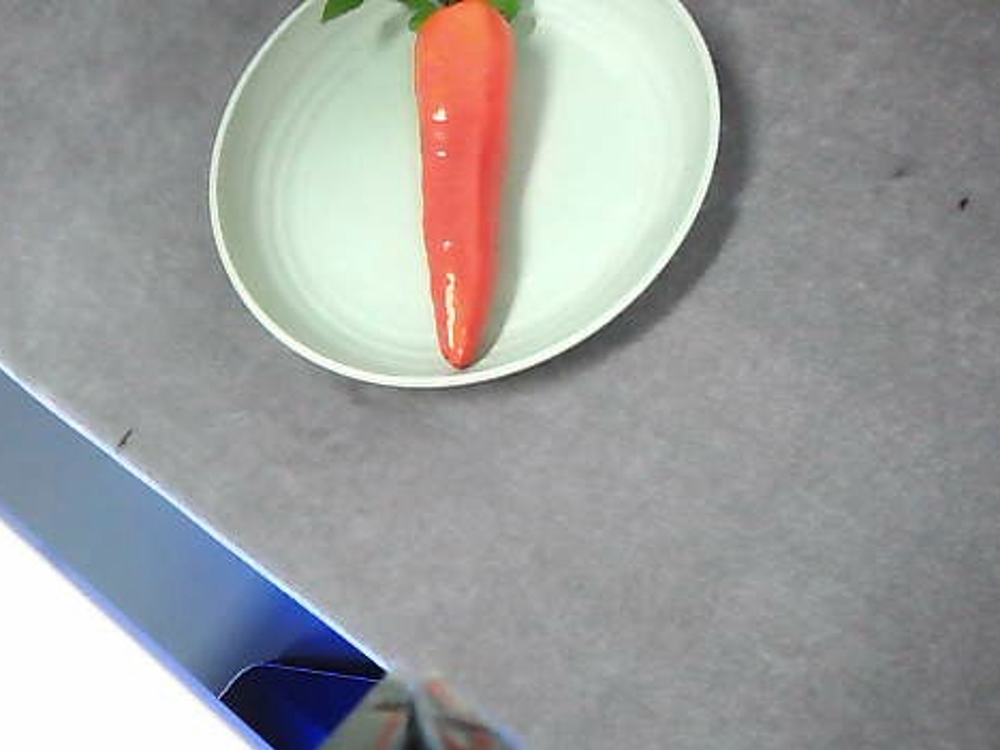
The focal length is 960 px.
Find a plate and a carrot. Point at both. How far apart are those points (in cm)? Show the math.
Plate: at (315, 193), depth ≈ 40.7 cm
Carrot: at (466, 52), depth ≈ 36.6 cm
Gap across the image ≈ 7.3 cm
Depth gap = 40.7 − 36.6 = 4.1 cm
Total distance = √(gap across the image² + depth gap²) = √(7.3² + 4.1²) = 8.4 cm
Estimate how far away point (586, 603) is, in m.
0.34
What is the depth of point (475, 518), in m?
0.36
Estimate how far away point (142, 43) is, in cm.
45.4
